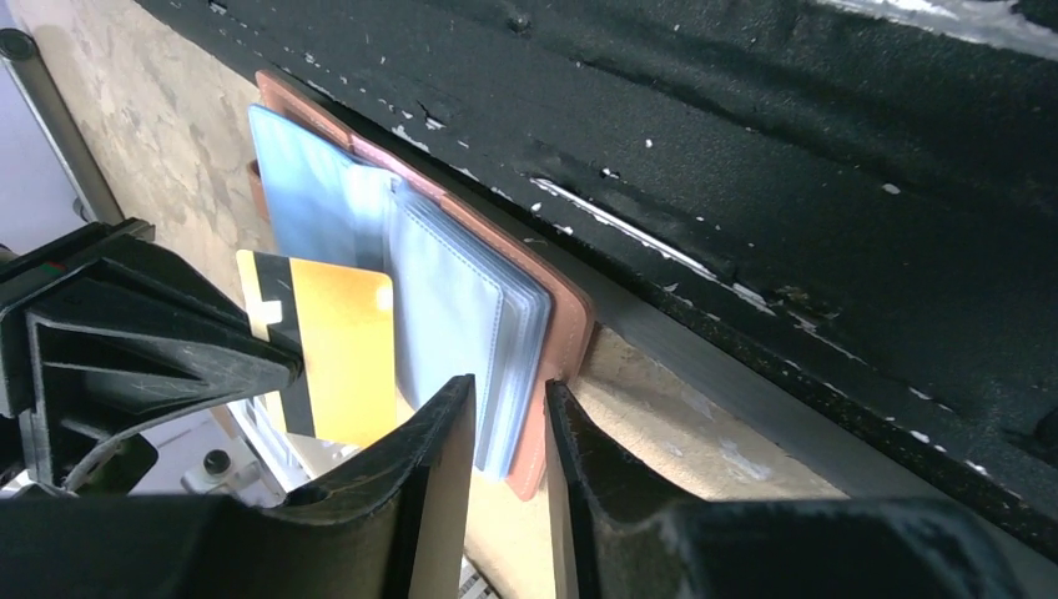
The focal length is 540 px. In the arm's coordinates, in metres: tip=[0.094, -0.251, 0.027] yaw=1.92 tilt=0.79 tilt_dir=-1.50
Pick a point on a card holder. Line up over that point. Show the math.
Card holder: pixel (570, 325)
Where the gripper would land: (525, 379)
Offset right in the picture ~ 0.009 m
Offset up in the picture ~ 0.020 m
Picture right, in the arm's axes = (cos(yaw), sin(yaw)) = (cos(1.92), sin(1.92)) = (-0.342, 0.940)
Picture up, in the arm's axes = (-sin(yaw), cos(yaw)) = (-0.940, -0.342)
Move = offset right * picture right + offset up * picture up = 0.009 * (-0.342, 0.940) + 0.020 * (-0.940, -0.342) = (-0.022, 0.002) m
Target = tip + move = (0.094, -0.251) + (-0.022, 0.002) = (0.072, -0.249) m
Length of the move = sqrt((-0.022)**2 + 0.002**2) = 0.022 m
Lined up before the move (within 0.02 m)? 0.022 >= 0.02, so no
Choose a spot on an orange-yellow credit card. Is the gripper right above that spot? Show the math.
Orange-yellow credit card: pixel (317, 302)
Where the gripper would land: (525, 379)
Offset right in the picture ~ -0.079 m
Offset up in the picture ~ -0.002 m
Picture right, in the arm's axes = (cos(yaw), sin(yaw)) = (cos(1.92), sin(1.92)) = (-0.342, 0.940)
Picture up, in the arm's axes = (-sin(yaw), cos(yaw)) = (-0.940, -0.342)
Move = offset right * picture right + offset up * picture up = -0.079 * (-0.342, 0.940) + (-0.002) * (-0.940, -0.342) = (0.029, -0.074) m
Target = tip + move = (0.094, -0.251) + (0.029, -0.074) = (0.123, -0.325) m
Length of the move = sqrt(0.029**2 + (-0.074)**2) = 0.079 m
Lined up (within 0.02 m)? 0.079 >= 0.02, so no
